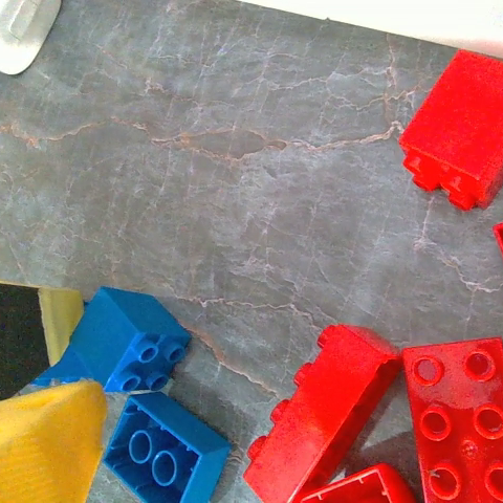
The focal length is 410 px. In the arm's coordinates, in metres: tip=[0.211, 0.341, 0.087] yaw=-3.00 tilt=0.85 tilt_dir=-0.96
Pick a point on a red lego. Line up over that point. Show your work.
Red lego: at (480, 117)
Going straight down, the gripper lands at: (375, 391)
Gap right in the image ≈ 0.041 m
Gap up in the image ≈ 0.084 m
Image right, in the arm's axes = (cos(yaw), sin(yaw)) = (cos(-3.00), sin(-3.00)) = (-0.990, -0.141)
Image up, in the arm's axes = (-sin(yaw), cos(yaw)) = (0.141, -0.990)
Move = gap right × image right + gap up × image up = 0.041 × (-0.990, -0.141) + 0.084 × (0.141, -0.990) = (-0.029, -0.089) m
Goal = tip + move = (0.211, 0.341) + (-0.029, -0.089) = (0.182, 0.252) m
Distance to move = √((-0.029)² + (-0.089)²) = 0.094 m
Lined up already (within 0.02 m)? 0.094 ≥ 0.02, so no
